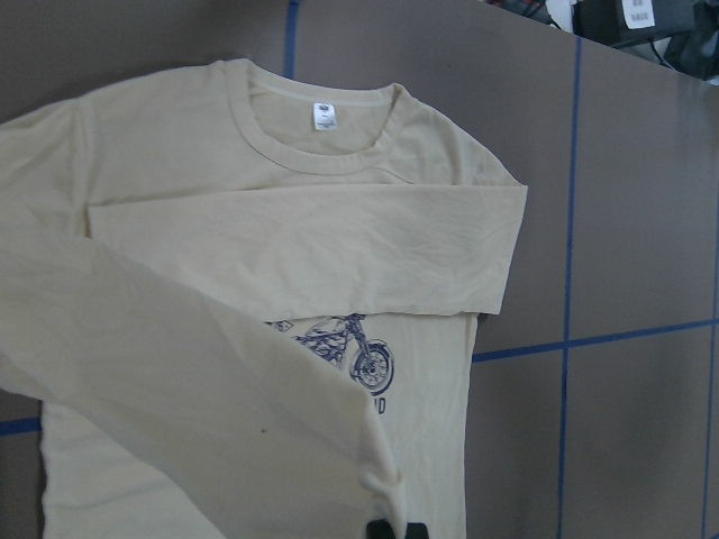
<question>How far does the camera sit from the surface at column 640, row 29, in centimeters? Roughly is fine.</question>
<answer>81 cm</answer>
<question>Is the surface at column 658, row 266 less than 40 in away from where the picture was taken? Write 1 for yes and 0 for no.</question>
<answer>1</answer>
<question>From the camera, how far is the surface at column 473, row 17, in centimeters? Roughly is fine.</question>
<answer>58 cm</answer>
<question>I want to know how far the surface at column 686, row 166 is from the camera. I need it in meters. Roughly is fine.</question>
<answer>0.83 m</answer>
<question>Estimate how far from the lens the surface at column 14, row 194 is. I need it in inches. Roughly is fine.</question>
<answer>14 in</answer>
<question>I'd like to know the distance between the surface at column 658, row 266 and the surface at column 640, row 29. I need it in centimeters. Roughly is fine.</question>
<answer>37 cm</answer>
